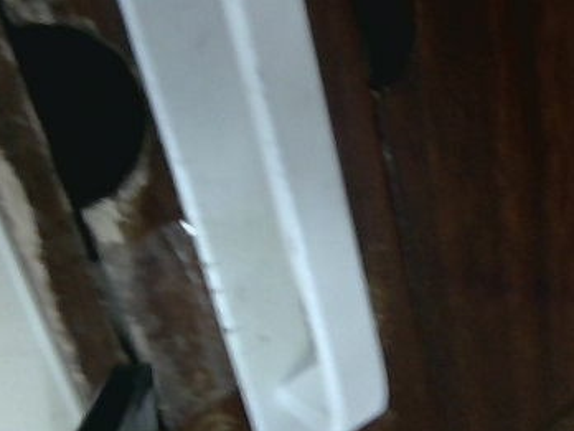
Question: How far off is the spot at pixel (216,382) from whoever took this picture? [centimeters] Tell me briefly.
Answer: From where the picture was taken, the spot at pixel (216,382) is about 18.9 centimeters away.

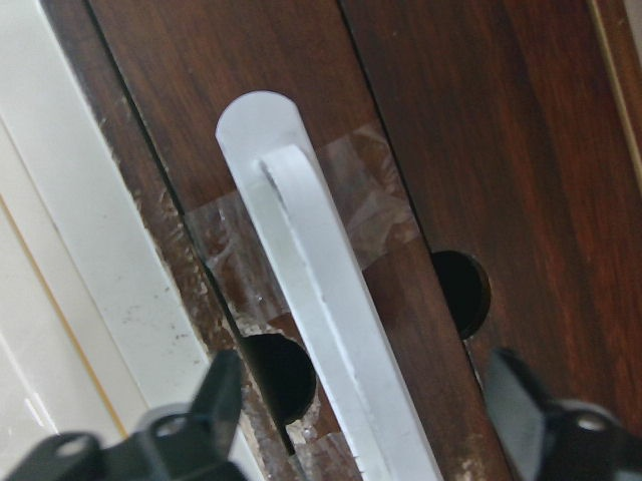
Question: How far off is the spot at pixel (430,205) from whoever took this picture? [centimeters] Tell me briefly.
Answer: From where the picture was taken, the spot at pixel (430,205) is about 18.1 centimeters away.

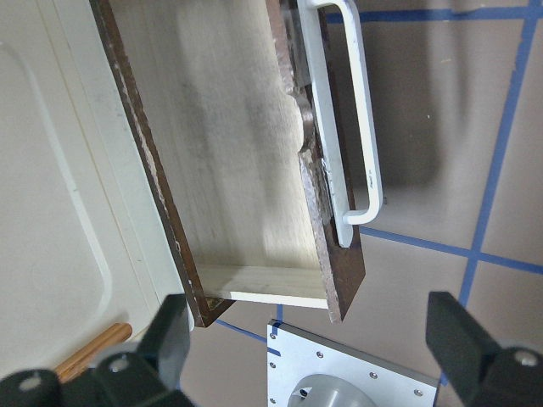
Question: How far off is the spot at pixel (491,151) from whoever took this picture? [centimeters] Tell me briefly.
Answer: From where the picture was taken, the spot at pixel (491,151) is about 37.8 centimeters away.

